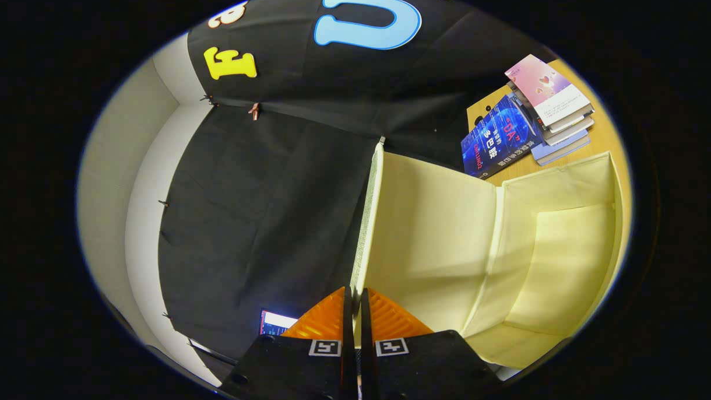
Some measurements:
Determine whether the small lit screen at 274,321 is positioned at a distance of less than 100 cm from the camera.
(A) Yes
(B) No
(A)
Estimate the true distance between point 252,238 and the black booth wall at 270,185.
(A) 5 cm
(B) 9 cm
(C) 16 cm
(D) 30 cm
(D)
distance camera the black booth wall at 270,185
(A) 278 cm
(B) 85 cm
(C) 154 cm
(B)
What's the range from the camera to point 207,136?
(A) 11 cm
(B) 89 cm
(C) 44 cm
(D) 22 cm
(B)
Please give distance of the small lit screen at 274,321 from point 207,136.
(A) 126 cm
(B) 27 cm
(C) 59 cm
(A)
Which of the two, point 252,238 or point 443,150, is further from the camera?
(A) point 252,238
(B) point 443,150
(B)
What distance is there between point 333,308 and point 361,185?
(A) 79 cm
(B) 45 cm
(A)
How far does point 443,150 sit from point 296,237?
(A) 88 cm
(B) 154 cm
(A)
